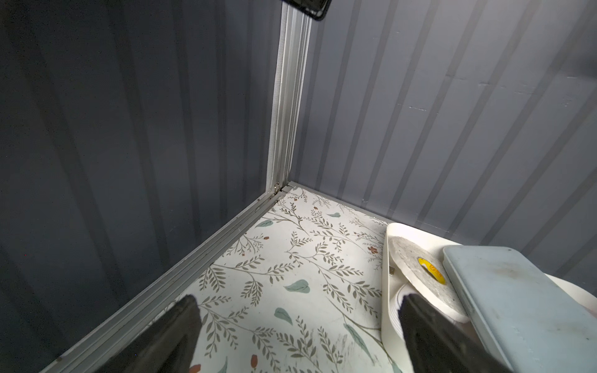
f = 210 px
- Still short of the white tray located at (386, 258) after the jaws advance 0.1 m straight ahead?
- yes
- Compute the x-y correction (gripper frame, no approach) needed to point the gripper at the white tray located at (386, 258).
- right by 0.117 m; down by 0.116 m
